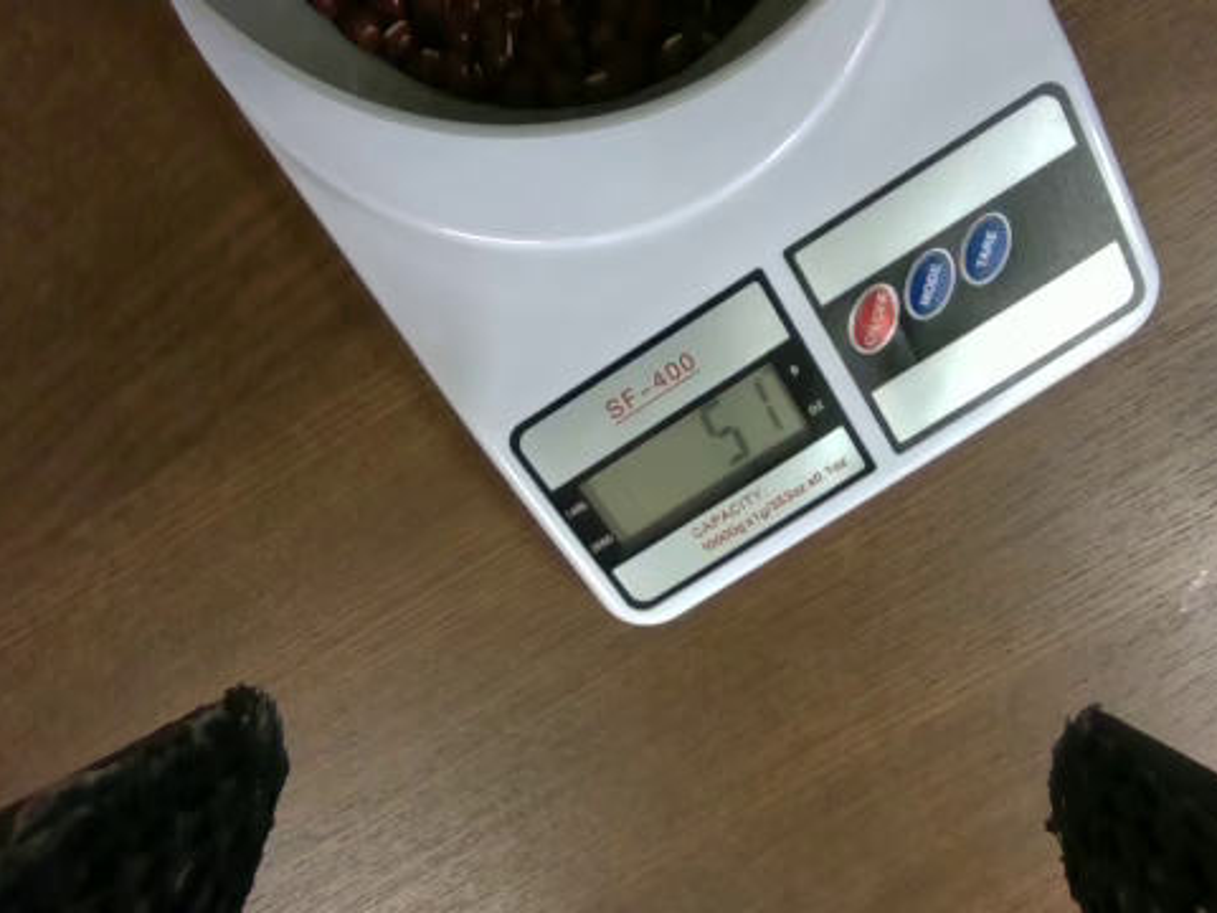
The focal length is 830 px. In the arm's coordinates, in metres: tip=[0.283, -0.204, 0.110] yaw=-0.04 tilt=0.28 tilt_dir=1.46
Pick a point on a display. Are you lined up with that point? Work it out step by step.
Display: at (701, 455)
Spot straight below the gripper: (671, 522)
Error right in the image ~ 0.007 m
Error up in the image ~ 0.017 m
Image right, in the arm's axes = (cos(yaw), sin(yaw)) = (cos(-0.04), sin(-0.04)) = (0.999, -0.040)
Image up, in the arm's axes = (-sin(yaw), cos(yaw)) = (0.040, 0.999)
Move = error right * image right + error up * image up = 0.007 * (0.999, -0.040) + 0.017 * (0.040, 0.999) = (0.008, 0.017) m
New position = tip + move = (0.283, -0.204) + (0.008, 0.017) = (0.291, -0.187) m
Distance to move = sqrt(0.008**2 + 0.017**2) = 0.019 m
Lined up (within 0.02 m)? 0.019 < 0.02, so yes
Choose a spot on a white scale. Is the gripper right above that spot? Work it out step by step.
White scale: at (736, 282)
Spot straight below the gripper: (671, 522)
Error right in the image ~ 0.014 m
Error up in the image ~ 0.057 m
Image right, in the arm's axes = (cos(yaw), sin(yaw)) = (cos(-0.04), sin(-0.04)) = (0.999, -0.040)
Image up, in the arm's axes = (-sin(yaw), cos(yaw)) = (0.040, 0.999)
Move = error right * image right + error up * image up = 0.014 * (0.999, -0.040) + 0.057 * (0.040, 0.999) = (0.016, 0.056) m
New position = tip + move = (0.283, -0.204) + (0.016, 0.056) = (0.299, -0.148) m
Distance to move = sqrt(0.016**2 + 0.056**2) = 0.058 m
Lined up (within 0.02 m)? 0.058 >= 0.02, so no
